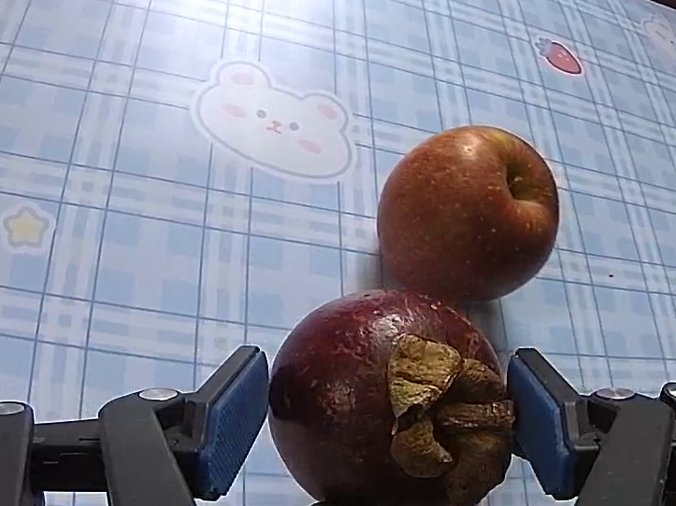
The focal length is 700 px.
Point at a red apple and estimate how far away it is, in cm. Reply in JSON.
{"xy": [468, 208], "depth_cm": 22.0}
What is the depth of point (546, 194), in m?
0.241
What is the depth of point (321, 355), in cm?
14.5
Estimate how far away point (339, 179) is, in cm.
27.3
